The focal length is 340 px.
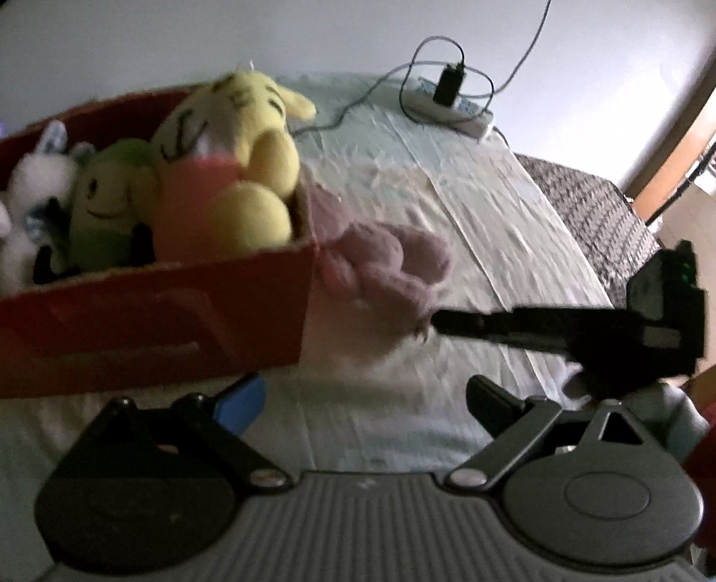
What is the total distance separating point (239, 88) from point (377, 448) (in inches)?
9.83

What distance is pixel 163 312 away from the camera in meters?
0.143

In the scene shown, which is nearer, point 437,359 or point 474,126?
point 437,359

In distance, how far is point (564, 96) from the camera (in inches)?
25.80

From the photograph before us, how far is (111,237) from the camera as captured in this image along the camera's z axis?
16.7 centimetres

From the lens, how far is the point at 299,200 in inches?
6.26

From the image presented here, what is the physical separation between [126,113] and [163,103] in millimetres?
35

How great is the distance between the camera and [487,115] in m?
0.521

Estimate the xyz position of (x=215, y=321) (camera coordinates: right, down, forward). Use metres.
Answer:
(-0.073, 0.015, 0.163)

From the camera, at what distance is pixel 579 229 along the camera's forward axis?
2.226ft

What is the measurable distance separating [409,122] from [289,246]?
0.455 m

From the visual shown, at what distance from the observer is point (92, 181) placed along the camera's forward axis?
0.529 ft

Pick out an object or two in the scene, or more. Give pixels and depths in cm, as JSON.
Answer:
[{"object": "pink plush", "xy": [385, 261], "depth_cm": 25.7}, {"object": "yellow plush", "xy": [239, 173], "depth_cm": 16.5}, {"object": "red cardboard box", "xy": [143, 311], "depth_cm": 13.6}, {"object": "dark patterned cover", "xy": [588, 219], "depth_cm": 72.2}, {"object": "green plush", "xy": [106, 196], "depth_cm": 16.3}, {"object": "white power strip", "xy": [450, 113], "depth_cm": 50.4}]

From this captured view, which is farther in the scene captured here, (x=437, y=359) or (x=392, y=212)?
(x=392, y=212)

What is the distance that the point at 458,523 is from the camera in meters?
0.045

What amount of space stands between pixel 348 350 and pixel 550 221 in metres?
0.364

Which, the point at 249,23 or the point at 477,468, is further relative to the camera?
the point at 249,23

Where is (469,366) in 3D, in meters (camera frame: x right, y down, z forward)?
(0.094, 0.064, 0.273)
